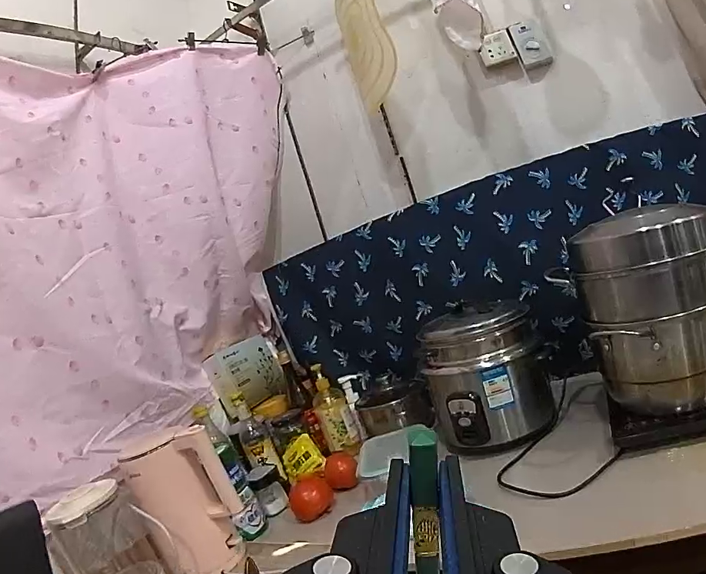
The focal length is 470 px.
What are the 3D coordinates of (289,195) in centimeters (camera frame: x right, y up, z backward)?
(-19.4, 27.7, -141.4)

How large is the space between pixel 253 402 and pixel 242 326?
8.72 inches

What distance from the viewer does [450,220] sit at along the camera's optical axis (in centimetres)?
110.2

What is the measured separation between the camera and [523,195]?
1.016 meters

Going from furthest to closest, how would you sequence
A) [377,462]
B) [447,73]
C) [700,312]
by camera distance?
1. [447,73]
2. [377,462]
3. [700,312]

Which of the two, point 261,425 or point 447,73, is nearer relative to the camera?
point 261,425

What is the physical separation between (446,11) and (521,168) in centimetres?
40.0

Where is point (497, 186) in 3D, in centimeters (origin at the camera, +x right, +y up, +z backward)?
(32.0, 23.5, -103.9)

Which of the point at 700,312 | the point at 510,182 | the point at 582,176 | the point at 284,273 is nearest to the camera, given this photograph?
the point at 700,312

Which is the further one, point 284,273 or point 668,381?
point 284,273

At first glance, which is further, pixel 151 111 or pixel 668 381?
pixel 151 111

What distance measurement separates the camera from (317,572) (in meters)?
0.071

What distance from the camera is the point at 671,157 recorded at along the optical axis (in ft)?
2.806

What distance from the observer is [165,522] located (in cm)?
64.5

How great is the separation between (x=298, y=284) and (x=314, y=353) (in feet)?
0.668

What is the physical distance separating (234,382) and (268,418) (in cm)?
12.7

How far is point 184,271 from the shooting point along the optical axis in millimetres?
1120

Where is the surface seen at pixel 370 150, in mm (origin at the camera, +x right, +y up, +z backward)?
(40, 379, -1288)

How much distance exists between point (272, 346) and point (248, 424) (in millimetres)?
372

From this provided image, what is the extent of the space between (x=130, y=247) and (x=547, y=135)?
102.4 cm

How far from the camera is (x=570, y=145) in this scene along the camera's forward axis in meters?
1.059

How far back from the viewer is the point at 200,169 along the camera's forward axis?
3.781ft

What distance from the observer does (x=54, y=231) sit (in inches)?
32.34
